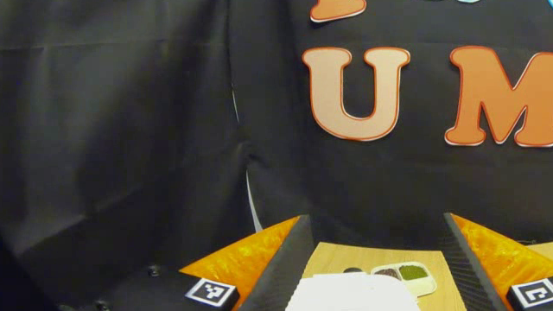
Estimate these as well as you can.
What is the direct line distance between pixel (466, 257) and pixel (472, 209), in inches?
32.5
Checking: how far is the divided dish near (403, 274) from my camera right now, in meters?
0.666
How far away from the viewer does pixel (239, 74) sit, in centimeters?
95.3
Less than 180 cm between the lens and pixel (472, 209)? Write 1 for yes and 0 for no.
1
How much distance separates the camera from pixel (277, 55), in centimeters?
88.9
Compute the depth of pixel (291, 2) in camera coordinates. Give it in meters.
0.786
